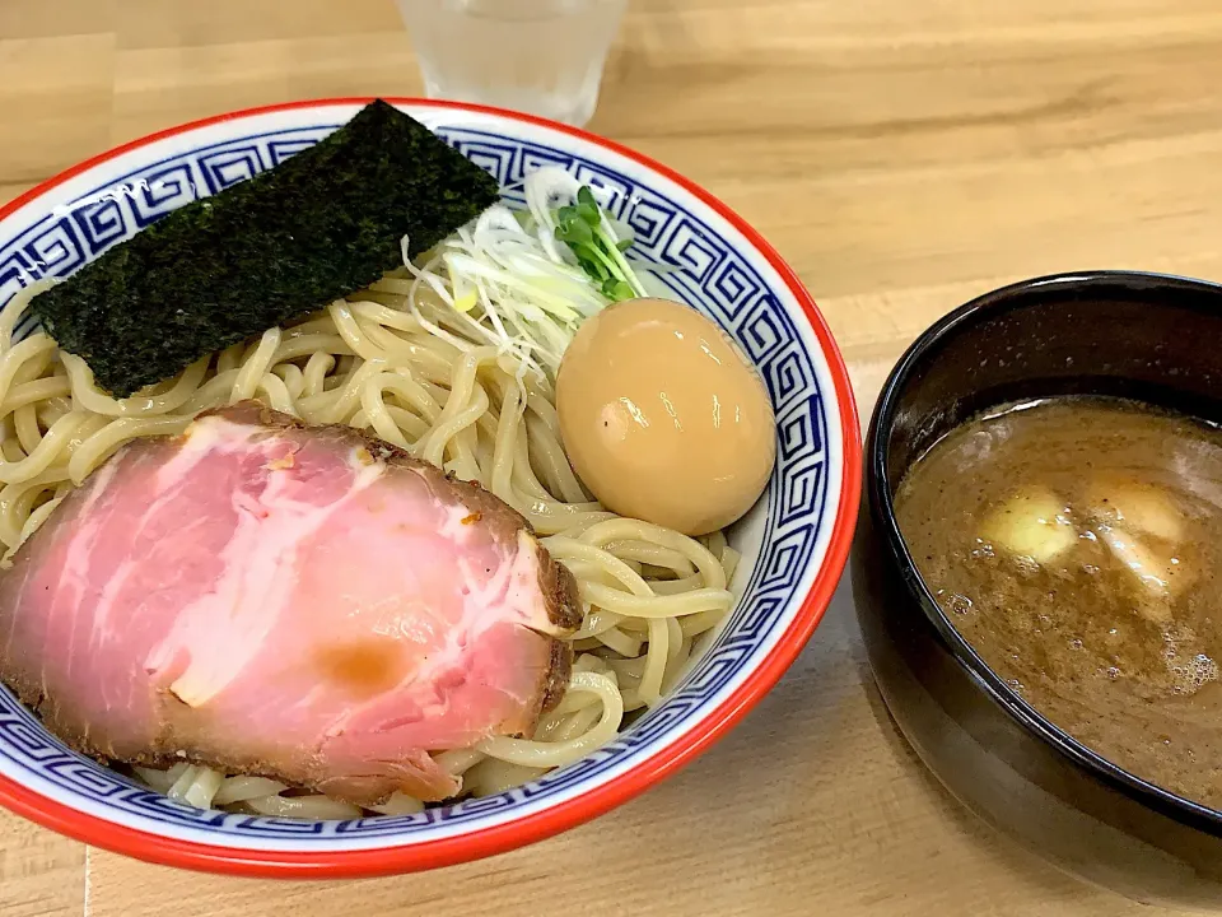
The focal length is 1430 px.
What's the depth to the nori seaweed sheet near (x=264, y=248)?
Around 32.4 centimeters.
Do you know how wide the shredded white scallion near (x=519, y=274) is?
5.2 centimeters or so.
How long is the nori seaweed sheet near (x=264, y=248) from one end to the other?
Around 10.0 centimeters, longest side.
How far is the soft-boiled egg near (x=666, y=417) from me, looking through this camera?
30.0 centimeters from the camera.
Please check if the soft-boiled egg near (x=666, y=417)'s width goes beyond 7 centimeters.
nope
